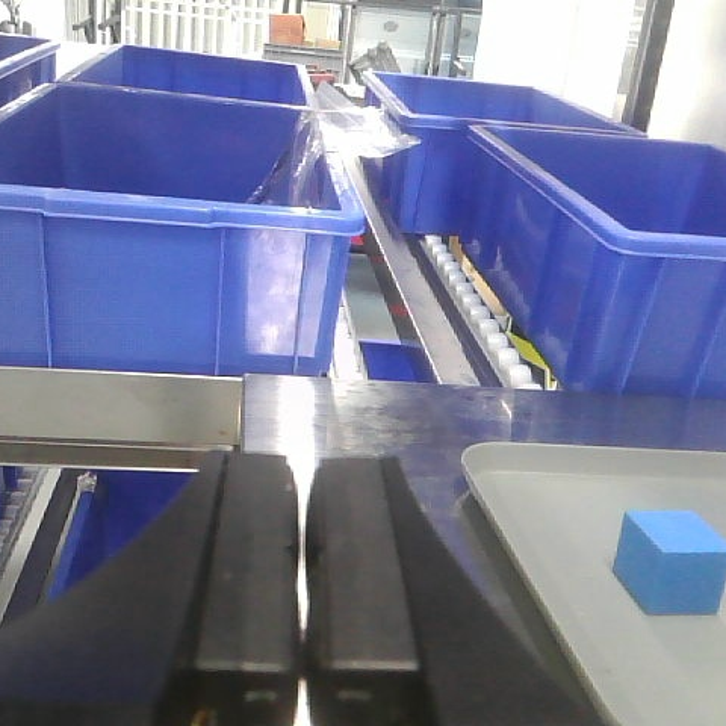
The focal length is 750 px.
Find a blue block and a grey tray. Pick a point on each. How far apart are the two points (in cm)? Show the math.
Blue block: at (673, 560), depth ≈ 33.6 cm
Grey tray: at (555, 502), depth ≈ 43.4 cm
Difference across the image ≈ 1.7 cm
Depth difference = 43.4 - 33.6 = 9.8 cm
Total distance = √(difference across the image² + depth difference²) = √(1.7² + 9.8²) = 9.9 cm
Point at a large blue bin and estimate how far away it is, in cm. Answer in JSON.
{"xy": [632, 253], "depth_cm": 58.0}
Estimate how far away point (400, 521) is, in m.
0.099
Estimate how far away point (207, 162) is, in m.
0.977
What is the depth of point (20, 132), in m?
0.807
